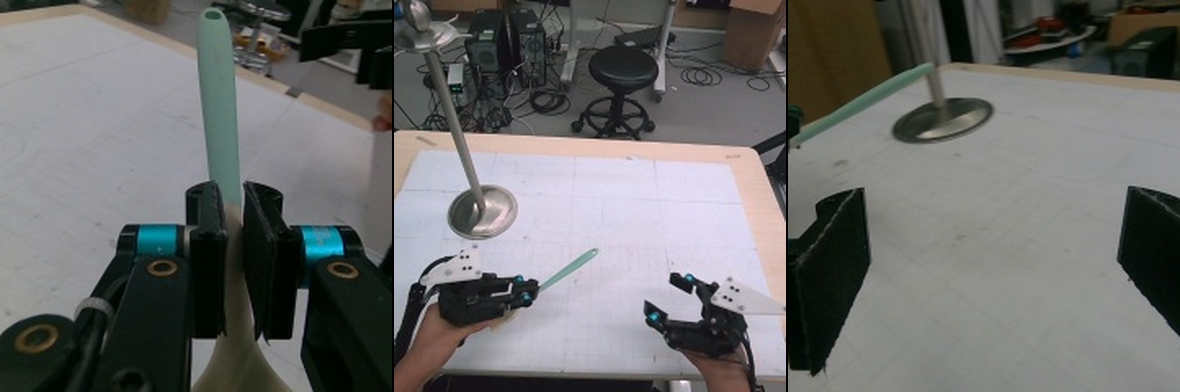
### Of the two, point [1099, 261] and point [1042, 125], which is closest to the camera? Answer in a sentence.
Looking at point [1099, 261] and point [1042, 125], the camera sits closer to point [1099, 261].

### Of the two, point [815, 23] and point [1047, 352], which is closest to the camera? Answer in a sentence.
Looking at point [815, 23] and point [1047, 352], the camera sits closer to point [1047, 352].

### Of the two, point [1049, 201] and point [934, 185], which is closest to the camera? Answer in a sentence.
Looking at point [1049, 201] and point [934, 185], the camera sits closer to point [1049, 201].

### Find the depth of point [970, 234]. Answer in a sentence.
Point [970, 234] has a depth from the camera of 0.290 m.

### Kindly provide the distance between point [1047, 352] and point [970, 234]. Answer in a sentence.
The direct distance between point [1047, 352] and point [970, 234] works out to 0.116 m.

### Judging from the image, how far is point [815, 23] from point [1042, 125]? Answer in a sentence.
The Euclidean distance from point [815, 23] to point [1042, 125] measures 1.596 m.

